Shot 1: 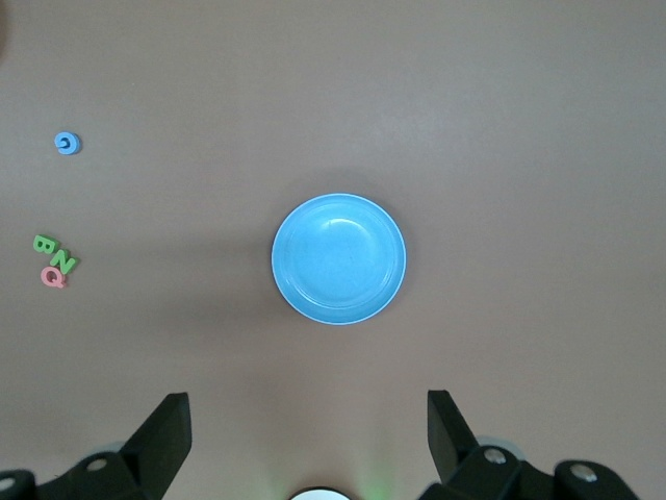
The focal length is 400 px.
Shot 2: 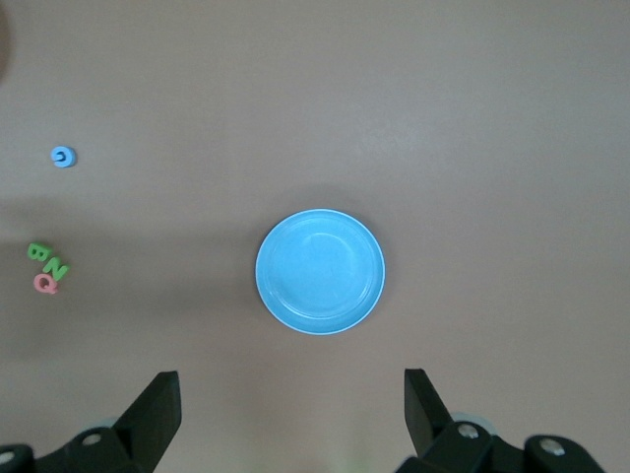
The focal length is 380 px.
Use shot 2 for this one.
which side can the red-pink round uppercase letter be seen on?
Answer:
left
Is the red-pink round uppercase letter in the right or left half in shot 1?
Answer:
left
